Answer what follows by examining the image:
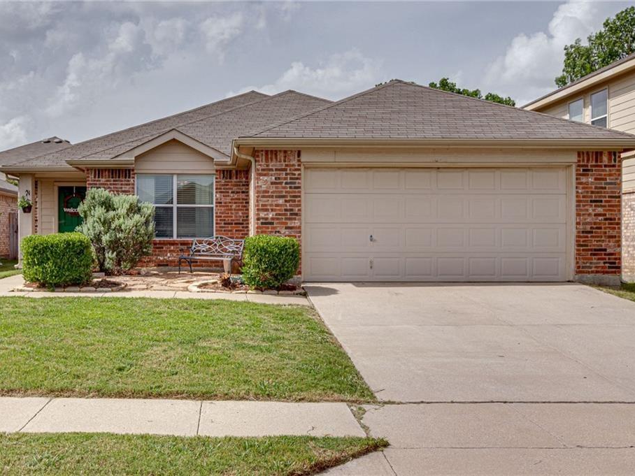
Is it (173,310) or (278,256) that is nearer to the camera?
(173,310)

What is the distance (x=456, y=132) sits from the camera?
11.0 metres

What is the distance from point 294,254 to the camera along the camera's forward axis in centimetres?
989

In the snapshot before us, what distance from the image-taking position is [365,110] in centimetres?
1206

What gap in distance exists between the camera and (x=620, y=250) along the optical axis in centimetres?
1129

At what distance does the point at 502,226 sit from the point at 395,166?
261 centimetres

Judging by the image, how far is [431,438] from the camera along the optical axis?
152 inches

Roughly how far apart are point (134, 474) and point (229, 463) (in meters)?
0.55

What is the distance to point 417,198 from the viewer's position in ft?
37.2

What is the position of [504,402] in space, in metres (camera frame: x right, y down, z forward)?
(1.63, 1.43, 4.67)

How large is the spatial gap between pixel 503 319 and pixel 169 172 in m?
9.01

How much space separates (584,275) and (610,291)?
39.0 inches

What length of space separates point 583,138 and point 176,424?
398 inches

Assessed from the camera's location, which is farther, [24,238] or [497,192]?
[497,192]

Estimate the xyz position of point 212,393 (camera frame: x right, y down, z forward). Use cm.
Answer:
(-89, 133, 455)

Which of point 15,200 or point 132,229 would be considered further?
point 15,200

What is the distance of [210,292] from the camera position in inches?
378

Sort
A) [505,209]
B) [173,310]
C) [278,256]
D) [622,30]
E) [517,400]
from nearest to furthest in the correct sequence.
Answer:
[517,400], [173,310], [278,256], [505,209], [622,30]

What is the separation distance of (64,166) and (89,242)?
17.1 feet

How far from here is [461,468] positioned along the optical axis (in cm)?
339

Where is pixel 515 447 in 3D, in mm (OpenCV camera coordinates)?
(1373, 1454, 3722)

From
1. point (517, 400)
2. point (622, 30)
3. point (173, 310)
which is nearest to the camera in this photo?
point (517, 400)

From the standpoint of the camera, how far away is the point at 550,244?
11.4 m
